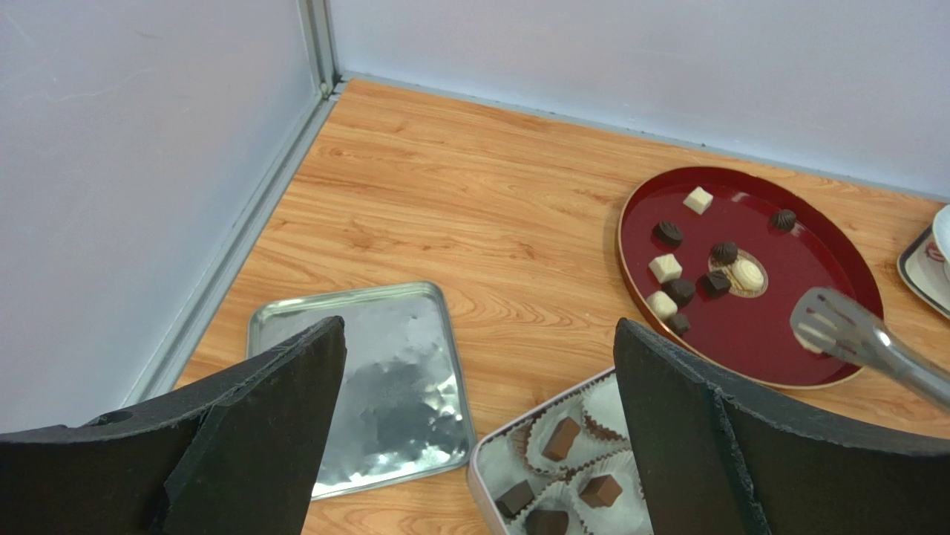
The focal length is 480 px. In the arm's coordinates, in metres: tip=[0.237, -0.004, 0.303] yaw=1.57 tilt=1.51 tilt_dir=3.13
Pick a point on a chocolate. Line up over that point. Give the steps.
Chocolate: pixel (666, 270)
Spot straight below the gripper: (441, 510)
Offset right in the picture ~ 0.233 m
Offset up in the picture ~ 0.243 m
Picture right, in the arm's axes = (cos(yaw), sin(yaw)) = (cos(1.57), sin(1.57)) = (0.001, 1.000)
Picture up, in the arm's axes = (-sin(yaw), cos(yaw)) = (-1.000, 0.001)
Move = offset right * picture right + offset up * picture up = 0.233 * (0.001, 1.000) + 0.243 * (-1.000, 0.001) = (-0.243, 0.233) m
Goal = tip + move = (0.237, -0.004) + (-0.243, 0.233) = (-0.006, 0.229) m
Distance to move = sqrt((-0.243)**2 + 0.233**2) = 0.337 m
Lined up before the move (within 0.02 m)? 0.337 >= 0.02, so no
